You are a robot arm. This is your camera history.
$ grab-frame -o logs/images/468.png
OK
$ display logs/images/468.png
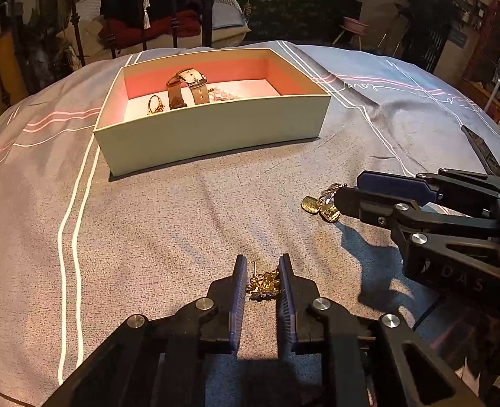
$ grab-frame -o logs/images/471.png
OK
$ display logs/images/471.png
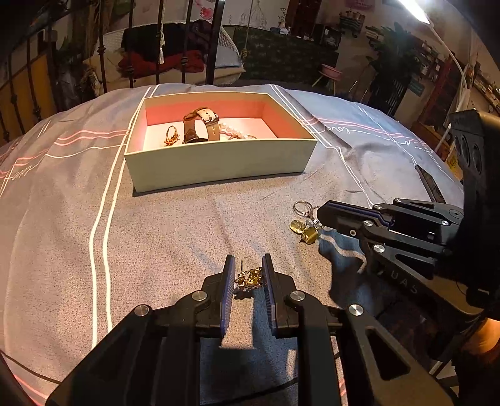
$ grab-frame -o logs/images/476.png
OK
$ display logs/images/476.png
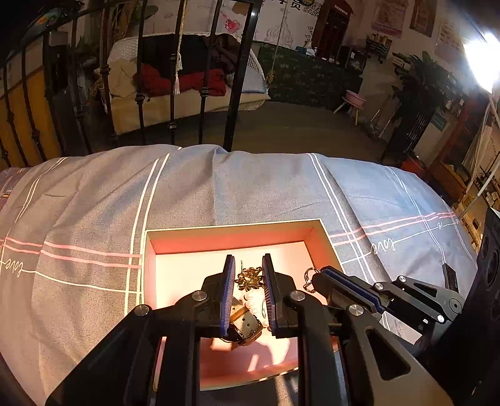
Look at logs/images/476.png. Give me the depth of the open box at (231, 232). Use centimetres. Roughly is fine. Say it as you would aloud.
Twenty centimetres.
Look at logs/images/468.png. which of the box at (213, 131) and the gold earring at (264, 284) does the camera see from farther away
The box.
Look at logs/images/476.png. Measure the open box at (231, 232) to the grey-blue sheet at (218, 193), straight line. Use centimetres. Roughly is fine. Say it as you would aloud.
Nine centimetres.
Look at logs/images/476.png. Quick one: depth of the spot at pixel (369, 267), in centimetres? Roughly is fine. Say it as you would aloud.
Twenty-four centimetres.
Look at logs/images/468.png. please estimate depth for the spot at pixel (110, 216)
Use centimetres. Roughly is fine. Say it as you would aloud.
Fourteen centimetres.
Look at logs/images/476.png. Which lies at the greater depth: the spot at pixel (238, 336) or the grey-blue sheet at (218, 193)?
The grey-blue sheet at (218, 193).
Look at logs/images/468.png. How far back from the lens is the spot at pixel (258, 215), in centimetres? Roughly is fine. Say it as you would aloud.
Fifteen centimetres.
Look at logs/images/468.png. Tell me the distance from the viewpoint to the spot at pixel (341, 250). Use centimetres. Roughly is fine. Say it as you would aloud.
Thirteen centimetres.
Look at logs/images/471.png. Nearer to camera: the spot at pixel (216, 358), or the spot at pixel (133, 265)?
The spot at pixel (216, 358).
